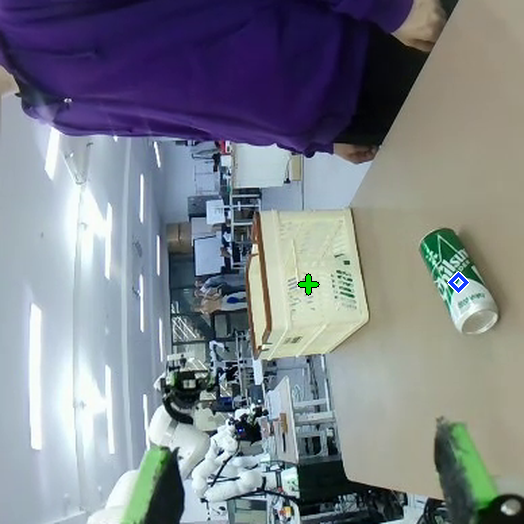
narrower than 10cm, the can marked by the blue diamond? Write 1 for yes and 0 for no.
1

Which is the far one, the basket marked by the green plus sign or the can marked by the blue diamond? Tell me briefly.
Looks like the basket.

